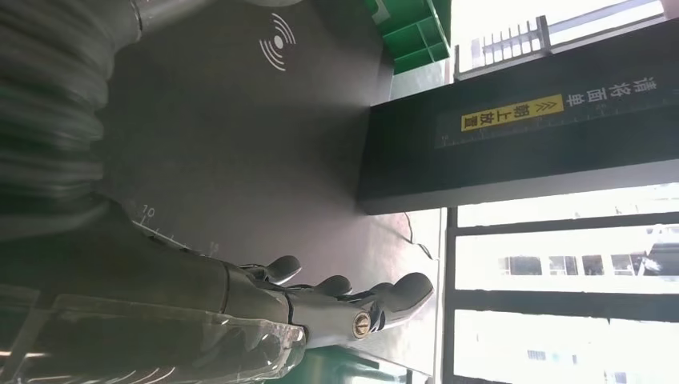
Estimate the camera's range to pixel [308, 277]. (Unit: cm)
Approximately 32.5 centimetres
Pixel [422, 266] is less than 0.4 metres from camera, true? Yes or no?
No
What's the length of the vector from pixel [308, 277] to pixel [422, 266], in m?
Approximately 0.341 metres
